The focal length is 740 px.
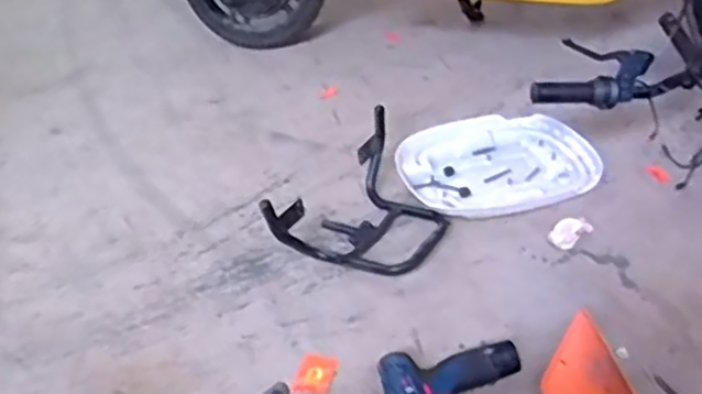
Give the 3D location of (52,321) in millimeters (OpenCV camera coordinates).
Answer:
(-465, 194, 1150)

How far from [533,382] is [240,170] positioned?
27.63 inches

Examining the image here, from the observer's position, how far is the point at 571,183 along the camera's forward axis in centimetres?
128.9

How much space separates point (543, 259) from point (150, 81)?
1.01 meters

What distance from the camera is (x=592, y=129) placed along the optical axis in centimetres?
144.2

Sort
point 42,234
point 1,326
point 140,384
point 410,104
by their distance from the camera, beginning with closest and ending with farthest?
point 140,384
point 1,326
point 42,234
point 410,104

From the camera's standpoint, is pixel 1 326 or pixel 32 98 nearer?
pixel 1 326

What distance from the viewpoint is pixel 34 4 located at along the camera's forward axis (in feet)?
7.07

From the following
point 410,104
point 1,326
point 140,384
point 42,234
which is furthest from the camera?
point 410,104

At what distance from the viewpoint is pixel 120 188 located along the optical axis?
1.42 metres

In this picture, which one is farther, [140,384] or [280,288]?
[280,288]

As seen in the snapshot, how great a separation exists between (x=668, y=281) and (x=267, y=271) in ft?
2.04

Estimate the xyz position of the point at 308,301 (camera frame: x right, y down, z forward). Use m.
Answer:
(-0.066, 0.162, 1.151)

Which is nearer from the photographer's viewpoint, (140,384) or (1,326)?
(140,384)

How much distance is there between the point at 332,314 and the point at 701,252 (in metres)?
0.59

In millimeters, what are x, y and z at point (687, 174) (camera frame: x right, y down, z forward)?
(601, -40, 1323)

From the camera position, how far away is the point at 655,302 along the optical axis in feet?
3.61

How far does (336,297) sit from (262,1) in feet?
2.94

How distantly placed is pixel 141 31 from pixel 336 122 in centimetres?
69.8

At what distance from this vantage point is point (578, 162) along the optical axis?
1.35 m

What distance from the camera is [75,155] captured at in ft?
4.97

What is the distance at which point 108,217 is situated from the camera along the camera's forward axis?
1349mm

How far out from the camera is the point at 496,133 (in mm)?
1432
